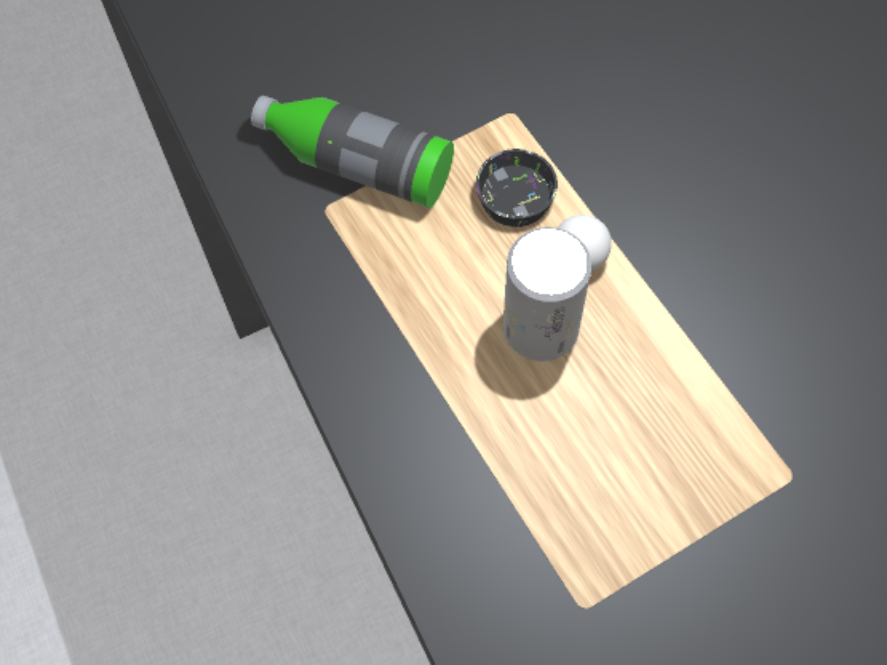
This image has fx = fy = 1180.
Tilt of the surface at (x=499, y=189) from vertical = 90°
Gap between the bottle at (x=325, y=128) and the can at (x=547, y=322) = 11.4 centimeters
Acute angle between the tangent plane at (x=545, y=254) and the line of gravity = 90°
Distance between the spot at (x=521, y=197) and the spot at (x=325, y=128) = 18.9 centimeters
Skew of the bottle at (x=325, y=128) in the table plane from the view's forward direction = 65°
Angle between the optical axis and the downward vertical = 25°
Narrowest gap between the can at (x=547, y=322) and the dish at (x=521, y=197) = 6.5 centimeters
